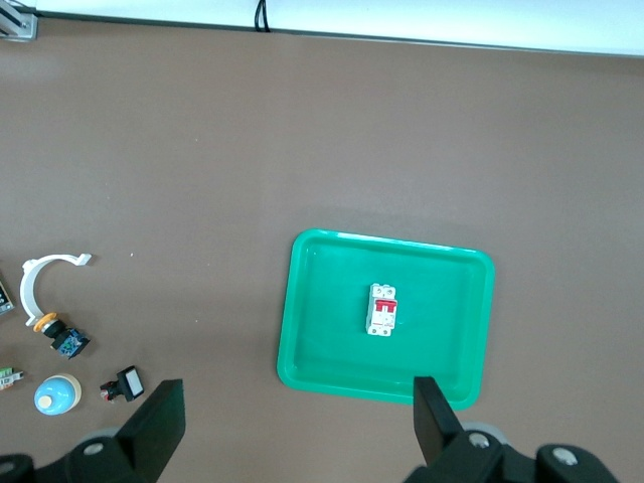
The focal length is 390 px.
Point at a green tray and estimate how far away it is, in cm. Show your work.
Location: (444, 284)
Edge pixels: (285, 306), (486, 333)
Size in the image = sqrt((486 - 285)^2 + (333 - 306)^2) = 203 px
Actual size ≈ 33.1 cm
Depth = focal length * actual size / size in the image = 390 * 33.1 / 203 = 63.6 cm
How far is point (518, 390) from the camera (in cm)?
65.4
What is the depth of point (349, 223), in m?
0.66
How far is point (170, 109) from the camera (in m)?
0.66
